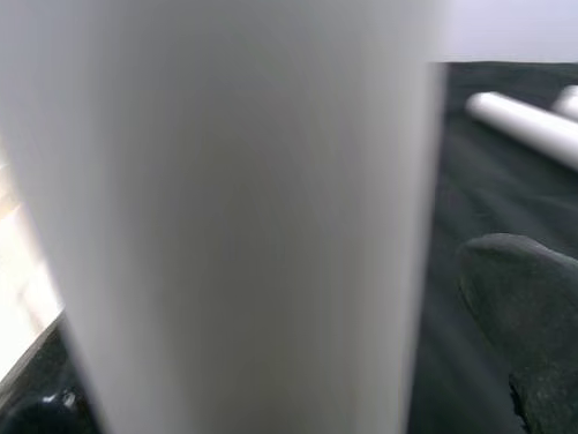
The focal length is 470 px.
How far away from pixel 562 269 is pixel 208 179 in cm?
5.3

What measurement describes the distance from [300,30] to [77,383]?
51mm

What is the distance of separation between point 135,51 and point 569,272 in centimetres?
6.6

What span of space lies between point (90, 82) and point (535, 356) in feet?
0.240

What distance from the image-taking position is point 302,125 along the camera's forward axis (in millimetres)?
55

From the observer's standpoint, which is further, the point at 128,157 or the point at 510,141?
the point at 510,141

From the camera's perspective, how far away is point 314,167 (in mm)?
57

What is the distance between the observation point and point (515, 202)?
258mm

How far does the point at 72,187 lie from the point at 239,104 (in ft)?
0.086

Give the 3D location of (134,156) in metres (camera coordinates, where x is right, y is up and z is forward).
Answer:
(-0.018, 0.007, 0.055)

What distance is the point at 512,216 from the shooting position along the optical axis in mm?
244

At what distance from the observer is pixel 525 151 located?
32.2cm

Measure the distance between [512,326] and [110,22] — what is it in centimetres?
7.5

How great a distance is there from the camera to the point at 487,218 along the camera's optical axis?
0.242 m

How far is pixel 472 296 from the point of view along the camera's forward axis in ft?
0.280

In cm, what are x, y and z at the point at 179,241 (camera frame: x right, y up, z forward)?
(-1.3, -0.3, 5.4)

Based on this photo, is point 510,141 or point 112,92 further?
point 510,141

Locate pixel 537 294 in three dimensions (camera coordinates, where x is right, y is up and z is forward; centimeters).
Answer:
(3.7, -1.2, 6.9)

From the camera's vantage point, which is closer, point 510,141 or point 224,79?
point 224,79

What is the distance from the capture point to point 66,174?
62 mm

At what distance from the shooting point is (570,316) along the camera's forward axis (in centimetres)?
6.3
